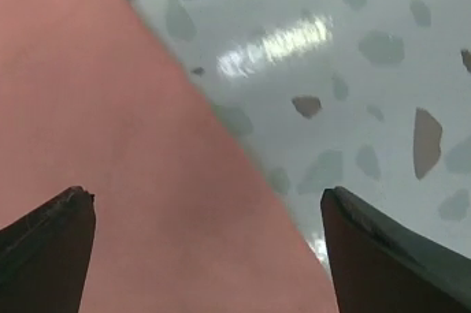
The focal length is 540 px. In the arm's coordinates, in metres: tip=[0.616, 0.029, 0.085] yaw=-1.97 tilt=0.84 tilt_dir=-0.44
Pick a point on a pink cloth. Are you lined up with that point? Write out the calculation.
Pink cloth: at (40, 89)
Where the gripper would land if lowered vertically: (200, 176)
Offset right in the image: about -0.060 m
Offset up in the image: about 0.033 m
Image right, in the arm's axes = (cos(yaw), sin(yaw)) = (cos(-1.97), sin(-1.97)) = (-0.389, -0.921)
Image up, in the arm's axes = (-sin(yaw), cos(yaw)) = (0.921, -0.389)
Move = offset right * image right + offset up * image up = -0.060 * (-0.389, -0.921) + 0.033 * (0.921, -0.389) = (0.054, 0.042) m
New position = tip + move = (0.616, 0.029) + (0.054, 0.042) = (0.670, 0.071) m
Distance to move = sqrt(0.054^2 + 0.042^2) = 0.068 m
Lined up (within 0.02 m)? 0.068 >= 0.02, so no
